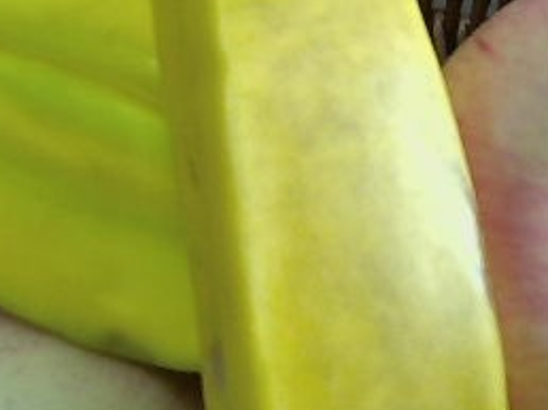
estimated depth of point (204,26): 137 mm
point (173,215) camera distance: 163 mm
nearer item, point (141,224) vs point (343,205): point (343,205)
